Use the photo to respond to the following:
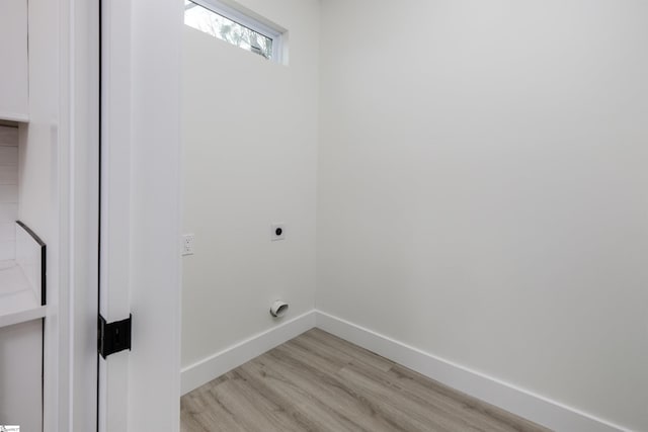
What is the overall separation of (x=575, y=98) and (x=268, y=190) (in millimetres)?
1819

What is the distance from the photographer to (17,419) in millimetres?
816

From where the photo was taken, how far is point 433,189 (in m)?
1.94

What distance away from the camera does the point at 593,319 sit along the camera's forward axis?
4.85 feet

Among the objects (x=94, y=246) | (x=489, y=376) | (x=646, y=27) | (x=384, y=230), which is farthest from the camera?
(x=384, y=230)

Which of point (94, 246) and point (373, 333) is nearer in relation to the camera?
point (94, 246)

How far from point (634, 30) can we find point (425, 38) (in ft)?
3.22

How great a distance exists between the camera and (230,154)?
1915 mm

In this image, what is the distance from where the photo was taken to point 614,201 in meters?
1.42

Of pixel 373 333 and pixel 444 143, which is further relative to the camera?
pixel 373 333

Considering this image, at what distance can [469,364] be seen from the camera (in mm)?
1831

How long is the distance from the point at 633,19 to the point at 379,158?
1.36 meters

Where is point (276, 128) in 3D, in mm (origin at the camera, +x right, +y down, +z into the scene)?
(-342, -632, 2195)

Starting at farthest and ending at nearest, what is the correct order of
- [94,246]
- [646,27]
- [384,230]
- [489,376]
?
[384,230], [489,376], [646,27], [94,246]

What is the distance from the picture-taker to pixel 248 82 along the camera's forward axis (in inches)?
78.0

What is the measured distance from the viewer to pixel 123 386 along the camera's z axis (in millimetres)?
622

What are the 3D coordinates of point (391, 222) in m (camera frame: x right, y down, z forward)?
(0.48, 0.04, 2.13)

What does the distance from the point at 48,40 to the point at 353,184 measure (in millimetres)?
1824

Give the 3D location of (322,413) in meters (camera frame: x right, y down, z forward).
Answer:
(-0.01, 1.07, 1.63)

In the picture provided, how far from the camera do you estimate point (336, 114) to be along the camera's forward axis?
2395 millimetres

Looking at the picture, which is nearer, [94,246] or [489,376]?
[94,246]

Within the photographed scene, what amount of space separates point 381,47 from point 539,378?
2248 millimetres

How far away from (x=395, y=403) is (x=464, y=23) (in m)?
2.24
